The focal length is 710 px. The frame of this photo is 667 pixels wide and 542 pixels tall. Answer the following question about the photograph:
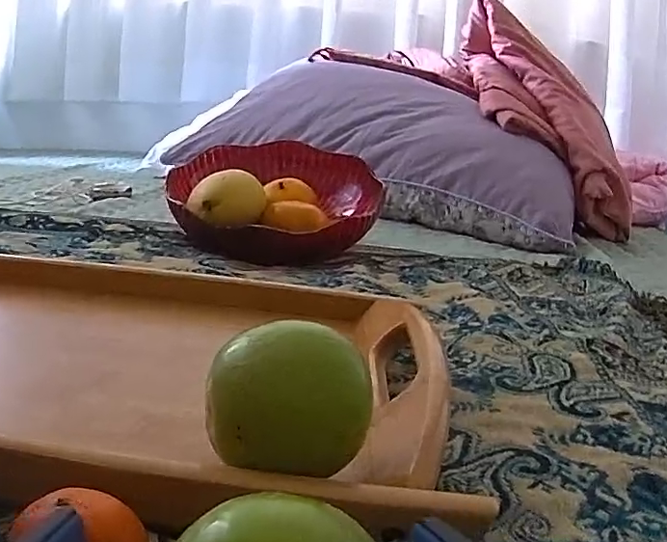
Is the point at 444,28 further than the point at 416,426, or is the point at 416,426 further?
the point at 444,28

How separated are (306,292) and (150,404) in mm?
169

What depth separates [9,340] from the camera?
0.35m

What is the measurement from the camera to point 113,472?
0.20 meters

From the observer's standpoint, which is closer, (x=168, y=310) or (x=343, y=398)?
(x=343, y=398)

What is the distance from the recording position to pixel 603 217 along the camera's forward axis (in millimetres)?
1112

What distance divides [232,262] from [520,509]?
0.43 m

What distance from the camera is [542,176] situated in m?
1.03

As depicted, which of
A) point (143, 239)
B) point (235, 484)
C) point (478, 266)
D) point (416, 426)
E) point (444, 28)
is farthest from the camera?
point (444, 28)

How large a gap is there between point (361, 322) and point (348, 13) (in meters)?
1.46

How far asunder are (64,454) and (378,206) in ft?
1.71

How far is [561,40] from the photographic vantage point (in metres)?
1.72

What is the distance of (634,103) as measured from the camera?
1703 millimetres

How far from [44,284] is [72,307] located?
1.89 inches

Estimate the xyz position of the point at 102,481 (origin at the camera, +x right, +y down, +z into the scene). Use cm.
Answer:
(-7.0, 6.4, 20.5)

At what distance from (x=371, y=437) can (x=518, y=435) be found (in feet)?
0.26

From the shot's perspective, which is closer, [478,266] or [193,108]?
[478,266]

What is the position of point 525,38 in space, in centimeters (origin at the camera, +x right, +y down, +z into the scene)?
(36.7, -44.2, 128.1)

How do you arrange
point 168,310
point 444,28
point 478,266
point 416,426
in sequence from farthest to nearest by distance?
point 444,28 > point 478,266 > point 168,310 > point 416,426

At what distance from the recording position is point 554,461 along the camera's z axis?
0.932 feet

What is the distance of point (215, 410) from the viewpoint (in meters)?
0.23

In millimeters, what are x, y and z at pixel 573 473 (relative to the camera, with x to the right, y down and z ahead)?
(100, 80, 278)

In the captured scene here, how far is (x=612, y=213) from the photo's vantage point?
1.10 metres
